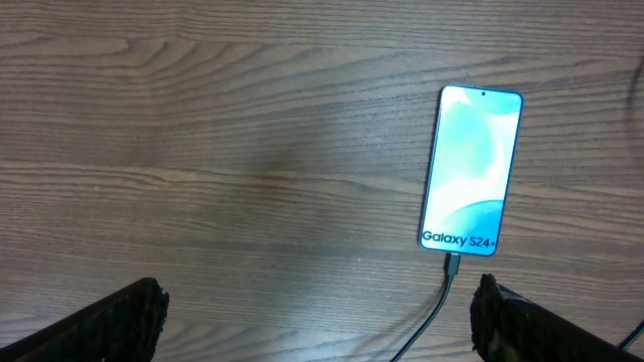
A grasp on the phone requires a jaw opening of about 7.5 cm.
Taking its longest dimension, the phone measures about 15.7 cm.
